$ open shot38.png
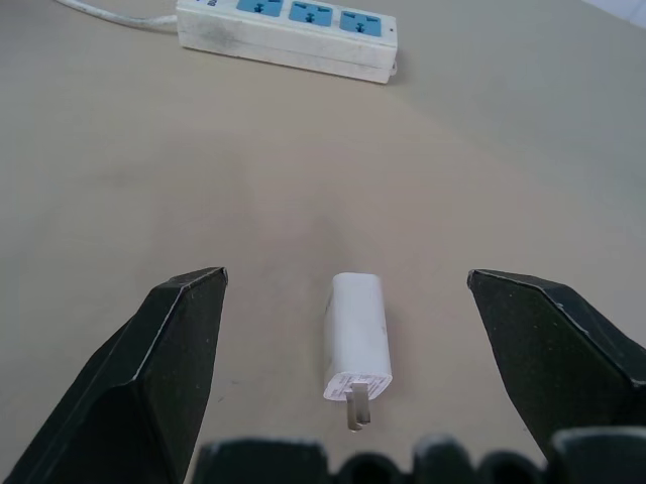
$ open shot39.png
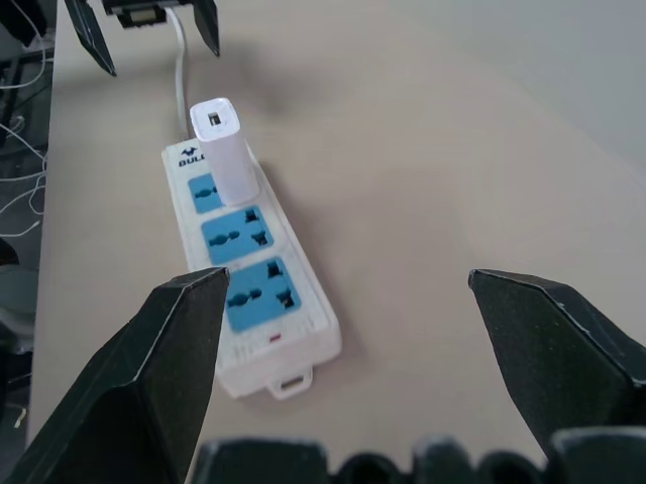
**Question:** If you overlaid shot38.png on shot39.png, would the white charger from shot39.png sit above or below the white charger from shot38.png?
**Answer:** above

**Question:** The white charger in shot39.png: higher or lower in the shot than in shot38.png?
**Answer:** higher

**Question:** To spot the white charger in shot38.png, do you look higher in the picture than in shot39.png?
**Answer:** no

